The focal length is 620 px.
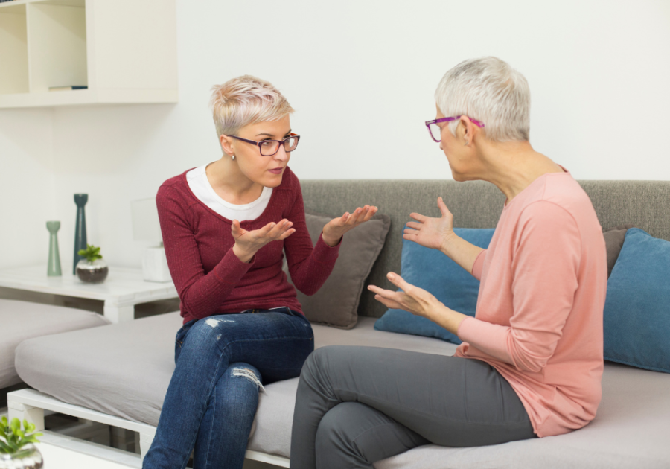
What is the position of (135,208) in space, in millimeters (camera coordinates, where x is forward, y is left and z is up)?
(2848, 912, 118)

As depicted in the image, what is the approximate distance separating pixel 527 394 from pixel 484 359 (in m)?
0.11

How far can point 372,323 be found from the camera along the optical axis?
235 centimetres

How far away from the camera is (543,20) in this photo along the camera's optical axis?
7.04 ft

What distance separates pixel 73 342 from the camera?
6.97 ft

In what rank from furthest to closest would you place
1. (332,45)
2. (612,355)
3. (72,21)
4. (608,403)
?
(72,21) > (332,45) > (612,355) > (608,403)

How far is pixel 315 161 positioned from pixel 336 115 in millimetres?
229

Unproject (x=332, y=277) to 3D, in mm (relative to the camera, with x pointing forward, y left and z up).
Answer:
(2297, 10, -158)

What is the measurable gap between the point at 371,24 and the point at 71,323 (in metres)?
1.68

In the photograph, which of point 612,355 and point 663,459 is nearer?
point 663,459

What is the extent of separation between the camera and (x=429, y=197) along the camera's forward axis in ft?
7.44

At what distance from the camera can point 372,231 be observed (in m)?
2.31

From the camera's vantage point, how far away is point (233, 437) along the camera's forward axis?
5.05 feet

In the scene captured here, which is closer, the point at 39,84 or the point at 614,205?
the point at 614,205

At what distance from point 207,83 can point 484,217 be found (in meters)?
1.57

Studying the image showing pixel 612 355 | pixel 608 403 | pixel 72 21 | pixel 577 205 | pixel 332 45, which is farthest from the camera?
pixel 72 21

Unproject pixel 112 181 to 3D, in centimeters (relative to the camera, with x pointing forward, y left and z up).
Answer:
(340, 122, 29)

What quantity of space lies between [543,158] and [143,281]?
214 centimetres

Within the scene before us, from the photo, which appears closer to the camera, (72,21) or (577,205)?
(577,205)

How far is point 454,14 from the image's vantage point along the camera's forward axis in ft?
7.62

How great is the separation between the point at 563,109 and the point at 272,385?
4.45ft

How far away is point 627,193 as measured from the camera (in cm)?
190

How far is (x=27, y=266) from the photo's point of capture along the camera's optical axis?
136 inches
